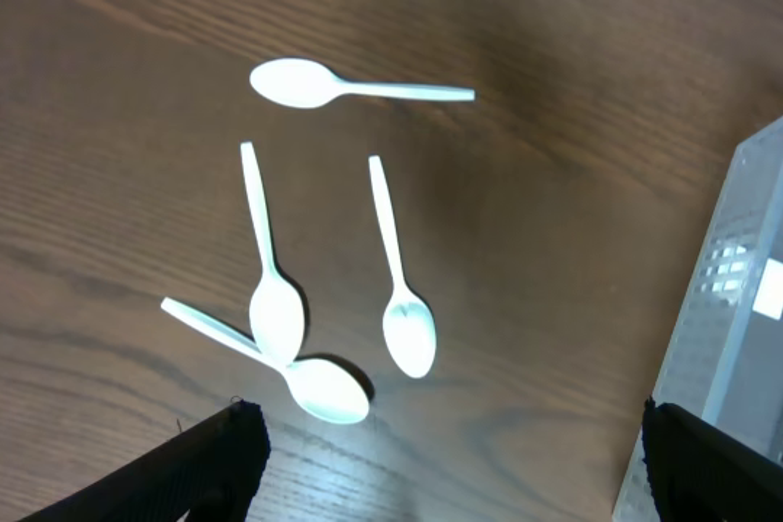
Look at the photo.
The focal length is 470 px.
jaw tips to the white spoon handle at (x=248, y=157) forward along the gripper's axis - 28 cm
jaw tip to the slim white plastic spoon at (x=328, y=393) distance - 26 cm
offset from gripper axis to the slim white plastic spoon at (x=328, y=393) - left 9 cm and down 16 cm
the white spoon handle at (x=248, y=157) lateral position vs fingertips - left 15 cm
